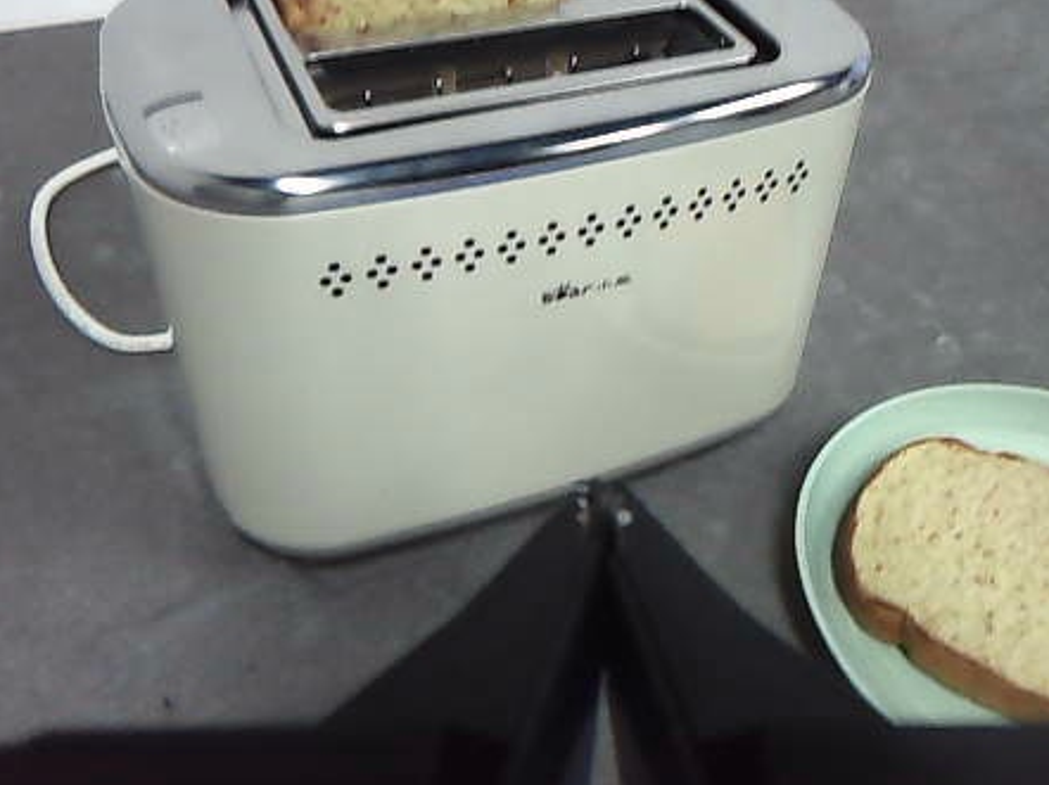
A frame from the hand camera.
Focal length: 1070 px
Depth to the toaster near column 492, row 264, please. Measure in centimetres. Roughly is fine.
33 cm

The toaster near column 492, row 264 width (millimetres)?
179 mm

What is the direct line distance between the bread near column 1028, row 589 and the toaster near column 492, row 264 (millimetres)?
235 mm

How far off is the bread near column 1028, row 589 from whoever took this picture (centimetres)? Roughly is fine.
40 cm

